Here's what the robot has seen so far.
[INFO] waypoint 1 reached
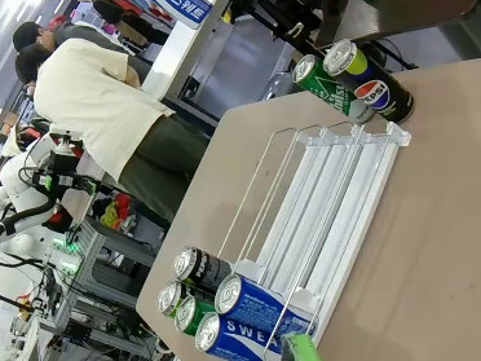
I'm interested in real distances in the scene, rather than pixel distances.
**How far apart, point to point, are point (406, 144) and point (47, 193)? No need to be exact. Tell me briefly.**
Just about 79 cm.

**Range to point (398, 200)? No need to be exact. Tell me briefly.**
About 59 cm.

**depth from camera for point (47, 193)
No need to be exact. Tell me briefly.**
Close to 103 cm.

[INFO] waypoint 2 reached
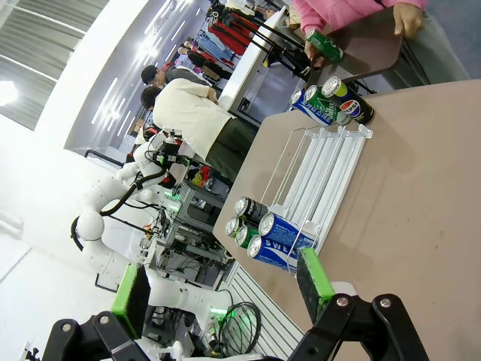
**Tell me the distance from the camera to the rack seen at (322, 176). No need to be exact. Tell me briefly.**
Looks like 68 cm.

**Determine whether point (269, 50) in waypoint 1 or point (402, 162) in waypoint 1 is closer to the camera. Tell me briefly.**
That would be point (402, 162) in waypoint 1.

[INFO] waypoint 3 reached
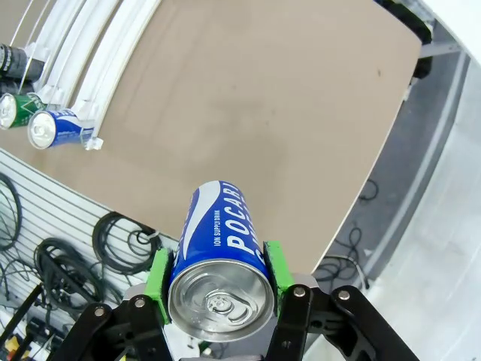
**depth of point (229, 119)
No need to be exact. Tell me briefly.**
Somewhere near 45 cm.

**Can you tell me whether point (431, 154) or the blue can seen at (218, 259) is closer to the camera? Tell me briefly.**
The blue can seen at (218, 259), it seems.

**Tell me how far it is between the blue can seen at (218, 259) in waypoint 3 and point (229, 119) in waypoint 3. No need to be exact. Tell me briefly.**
About 37 cm.

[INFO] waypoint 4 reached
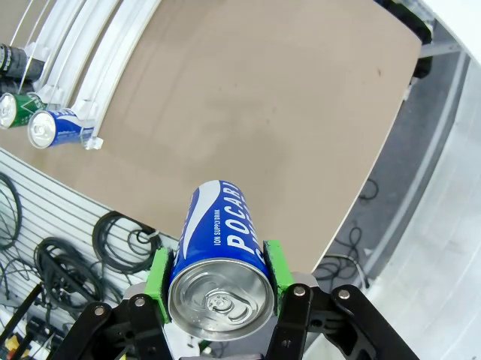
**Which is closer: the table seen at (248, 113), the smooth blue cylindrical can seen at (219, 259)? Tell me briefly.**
The smooth blue cylindrical can, it seems.

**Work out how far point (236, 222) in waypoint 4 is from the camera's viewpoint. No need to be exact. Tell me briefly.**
Somewhere near 14 cm.

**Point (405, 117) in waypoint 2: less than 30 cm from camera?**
No.

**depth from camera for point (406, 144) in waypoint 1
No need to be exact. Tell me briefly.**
About 63 cm from the camera.

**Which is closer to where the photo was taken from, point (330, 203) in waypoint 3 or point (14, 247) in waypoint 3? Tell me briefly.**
I'd say point (330, 203) in waypoint 3.

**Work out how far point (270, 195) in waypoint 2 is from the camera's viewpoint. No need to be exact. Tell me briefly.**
About 90 cm from the camera.

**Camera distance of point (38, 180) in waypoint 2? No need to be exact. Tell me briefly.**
About 362 cm from the camera.

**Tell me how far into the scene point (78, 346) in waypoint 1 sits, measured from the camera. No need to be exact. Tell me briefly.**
Looks like 297 cm.

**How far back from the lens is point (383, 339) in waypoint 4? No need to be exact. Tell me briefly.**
Point (383, 339) in waypoint 4 sits about 7 cm away.

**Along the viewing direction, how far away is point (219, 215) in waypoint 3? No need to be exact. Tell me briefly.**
15 cm.

